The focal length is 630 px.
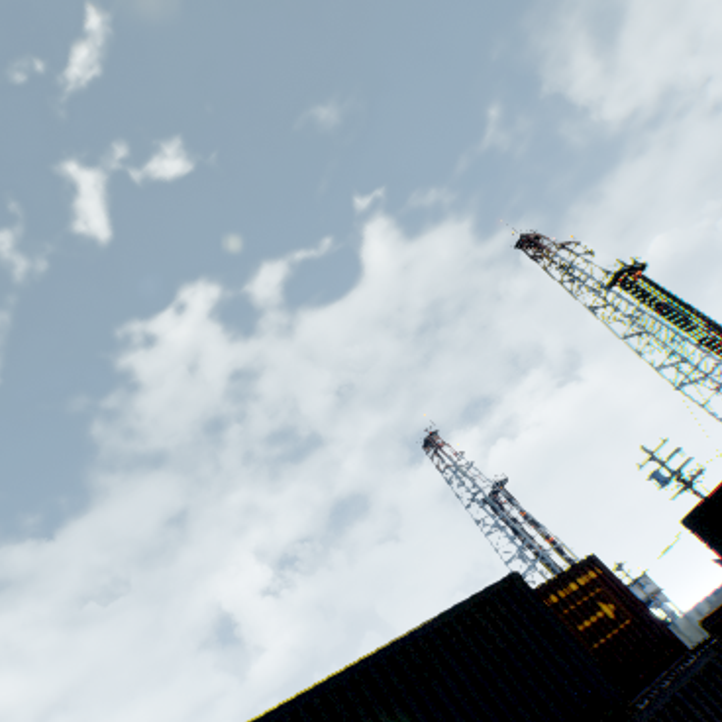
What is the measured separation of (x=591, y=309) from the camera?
62218mm

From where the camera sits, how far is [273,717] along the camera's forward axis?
9.65m

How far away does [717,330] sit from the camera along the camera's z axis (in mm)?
57705

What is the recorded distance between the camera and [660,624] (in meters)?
17.8

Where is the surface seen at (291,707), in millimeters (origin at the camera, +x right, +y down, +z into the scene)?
(-1171, 5405, 9869)

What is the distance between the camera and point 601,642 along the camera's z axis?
16660mm

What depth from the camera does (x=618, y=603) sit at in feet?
58.7

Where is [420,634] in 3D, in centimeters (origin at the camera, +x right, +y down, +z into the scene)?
(97, 494, 1177)

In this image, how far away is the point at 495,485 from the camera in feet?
270

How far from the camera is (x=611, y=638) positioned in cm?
1687

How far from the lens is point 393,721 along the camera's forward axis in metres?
10.4
